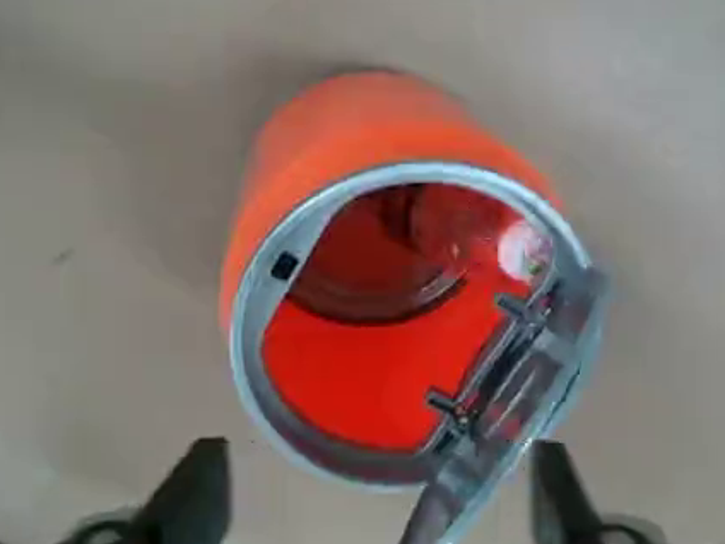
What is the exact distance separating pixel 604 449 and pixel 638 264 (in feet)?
0.591

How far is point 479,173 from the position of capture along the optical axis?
0.250 meters

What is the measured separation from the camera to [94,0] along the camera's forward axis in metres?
0.418

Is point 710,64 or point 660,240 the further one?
point 660,240

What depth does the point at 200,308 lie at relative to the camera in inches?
19.96

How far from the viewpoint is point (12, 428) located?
535mm

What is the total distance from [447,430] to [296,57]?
265 mm

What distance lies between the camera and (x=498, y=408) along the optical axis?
0.933ft

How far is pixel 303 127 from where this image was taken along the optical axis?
34.3cm

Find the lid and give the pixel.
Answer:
(501, 408)

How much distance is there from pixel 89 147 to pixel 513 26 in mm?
297

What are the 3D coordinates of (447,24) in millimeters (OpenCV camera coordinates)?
(57, -166, 436)

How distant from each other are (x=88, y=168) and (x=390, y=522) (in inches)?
15.35

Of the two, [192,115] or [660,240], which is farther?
[660,240]

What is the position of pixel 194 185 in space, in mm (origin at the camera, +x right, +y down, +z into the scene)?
(-116, -60, 469)

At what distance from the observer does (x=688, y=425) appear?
1.910 feet

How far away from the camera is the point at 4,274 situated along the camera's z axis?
485 mm
